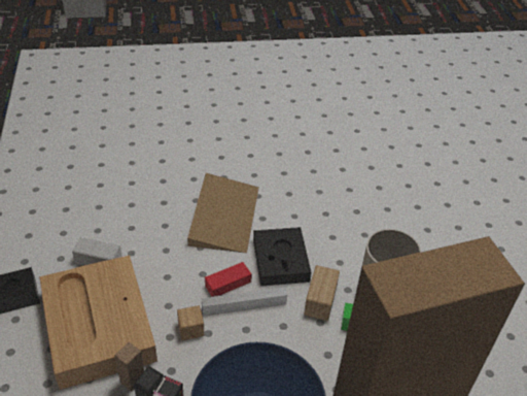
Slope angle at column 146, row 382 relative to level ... 2 degrees
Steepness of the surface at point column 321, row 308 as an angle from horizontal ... 89 degrees
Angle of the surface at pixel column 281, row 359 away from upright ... 39 degrees
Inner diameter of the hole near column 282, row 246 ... 2.6 cm
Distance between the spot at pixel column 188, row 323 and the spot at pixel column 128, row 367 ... 10.3 cm
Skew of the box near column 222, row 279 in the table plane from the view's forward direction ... 58 degrees
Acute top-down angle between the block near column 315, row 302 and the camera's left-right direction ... 75 degrees
